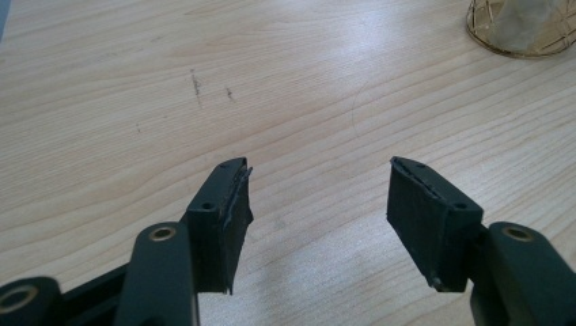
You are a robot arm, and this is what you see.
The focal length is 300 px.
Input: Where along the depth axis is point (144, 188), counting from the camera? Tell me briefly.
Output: Measured from the camera, point (144, 188) is 168 mm away.
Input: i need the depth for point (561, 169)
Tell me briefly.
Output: The range from the camera to point (561, 169) is 153 mm.
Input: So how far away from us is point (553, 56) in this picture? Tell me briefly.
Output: In camera coordinates, point (553, 56) has a depth of 198 mm.
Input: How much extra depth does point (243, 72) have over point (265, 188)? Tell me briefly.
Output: Measured from the camera, point (243, 72) sits behind point (265, 188) by 53 mm.
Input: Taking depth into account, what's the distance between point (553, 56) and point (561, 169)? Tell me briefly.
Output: Straight-line distance, point (553, 56) to point (561, 169): 95 mm.
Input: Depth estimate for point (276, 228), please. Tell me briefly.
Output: The estimated depth of point (276, 228) from the camera is 149 mm.
